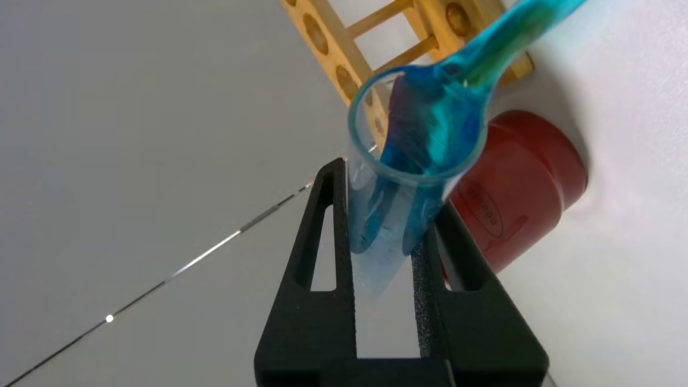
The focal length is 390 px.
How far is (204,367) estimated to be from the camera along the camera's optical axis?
0.390 m

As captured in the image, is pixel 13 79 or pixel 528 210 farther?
pixel 13 79

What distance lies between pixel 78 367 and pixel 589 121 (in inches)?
18.30

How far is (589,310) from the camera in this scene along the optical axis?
31.3 cm

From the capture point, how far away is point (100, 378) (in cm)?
37.1

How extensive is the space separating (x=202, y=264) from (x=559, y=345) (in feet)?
1.250

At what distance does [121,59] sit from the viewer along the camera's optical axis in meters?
0.363

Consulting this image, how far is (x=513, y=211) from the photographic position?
201mm

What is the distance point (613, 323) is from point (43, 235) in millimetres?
497

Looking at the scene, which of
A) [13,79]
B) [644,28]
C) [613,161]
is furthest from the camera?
[13,79]

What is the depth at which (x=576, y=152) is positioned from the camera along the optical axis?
0.214m

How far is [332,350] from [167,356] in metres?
0.381

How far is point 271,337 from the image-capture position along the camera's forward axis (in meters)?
0.074

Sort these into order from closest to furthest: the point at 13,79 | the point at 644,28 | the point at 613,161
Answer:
1. the point at 644,28
2. the point at 613,161
3. the point at 13,79

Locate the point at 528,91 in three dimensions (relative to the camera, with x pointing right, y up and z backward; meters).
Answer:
(0.107, 0.059, -0.221)

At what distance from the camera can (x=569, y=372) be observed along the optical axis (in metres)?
0.425

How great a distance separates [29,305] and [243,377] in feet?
0.695

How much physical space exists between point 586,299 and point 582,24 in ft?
0.756

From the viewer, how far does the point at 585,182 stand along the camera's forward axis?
0.725 ft

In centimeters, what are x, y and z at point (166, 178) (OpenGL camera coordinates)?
(-17.5, 1.5, -37.6)

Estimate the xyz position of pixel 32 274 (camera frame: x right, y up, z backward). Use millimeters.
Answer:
(-291, -76, -356)

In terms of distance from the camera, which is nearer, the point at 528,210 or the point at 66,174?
the point at 528,210

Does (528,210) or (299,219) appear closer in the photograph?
(528,210)
